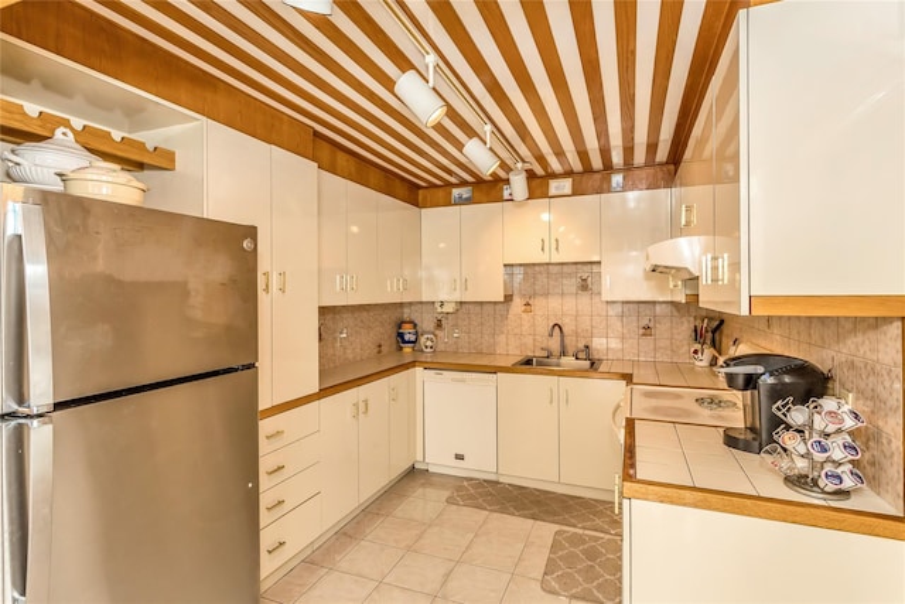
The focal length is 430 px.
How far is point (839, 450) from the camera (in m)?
1.114
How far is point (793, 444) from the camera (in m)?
1.217
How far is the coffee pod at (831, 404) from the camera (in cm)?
116.6
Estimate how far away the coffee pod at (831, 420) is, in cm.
112.6
